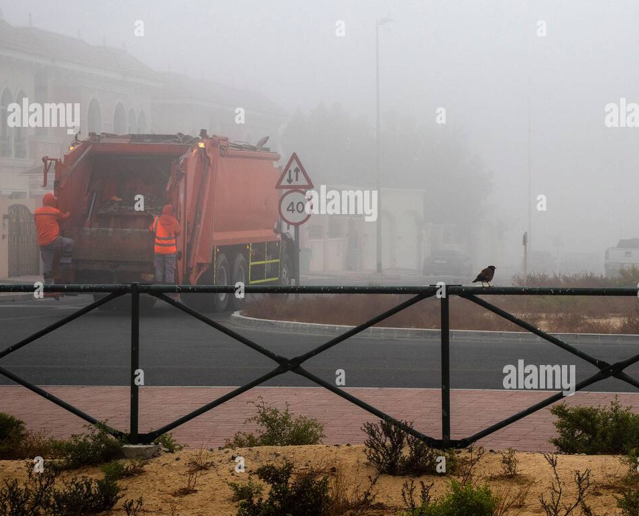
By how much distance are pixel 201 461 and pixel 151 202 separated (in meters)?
16.0

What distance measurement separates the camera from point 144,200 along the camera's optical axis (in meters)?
21.8

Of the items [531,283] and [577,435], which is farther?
[531,283]

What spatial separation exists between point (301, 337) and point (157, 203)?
600cm

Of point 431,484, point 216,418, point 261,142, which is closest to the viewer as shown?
point 431,484

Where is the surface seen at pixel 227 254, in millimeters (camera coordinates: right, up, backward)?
(-2157, 80, -23713)

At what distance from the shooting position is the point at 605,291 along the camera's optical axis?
20.4 feet

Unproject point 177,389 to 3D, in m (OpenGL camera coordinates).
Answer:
(-1.53, -1.42, -10.94)

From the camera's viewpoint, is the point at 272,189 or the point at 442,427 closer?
the point at 442,427

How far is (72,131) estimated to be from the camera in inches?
2058

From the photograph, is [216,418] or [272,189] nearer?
[216,418]

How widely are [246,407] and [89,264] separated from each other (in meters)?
12.6

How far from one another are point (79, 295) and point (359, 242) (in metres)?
37.4

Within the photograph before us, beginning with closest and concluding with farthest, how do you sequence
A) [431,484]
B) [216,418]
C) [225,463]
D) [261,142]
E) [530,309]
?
[431,484], [225,463], [216,418], [530,309], [261,142]

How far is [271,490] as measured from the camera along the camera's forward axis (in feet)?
17.5

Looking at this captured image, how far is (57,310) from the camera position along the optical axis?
960 inches

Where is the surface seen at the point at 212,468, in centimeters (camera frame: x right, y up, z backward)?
(-65, -128, -618)

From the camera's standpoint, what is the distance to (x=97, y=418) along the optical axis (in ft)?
30.2

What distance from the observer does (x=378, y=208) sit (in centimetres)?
5112

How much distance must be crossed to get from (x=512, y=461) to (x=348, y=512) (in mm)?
1255

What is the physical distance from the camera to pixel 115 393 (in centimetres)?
1062

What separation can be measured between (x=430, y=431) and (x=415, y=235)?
2578 inches

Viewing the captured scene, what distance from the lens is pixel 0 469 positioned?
624 cm
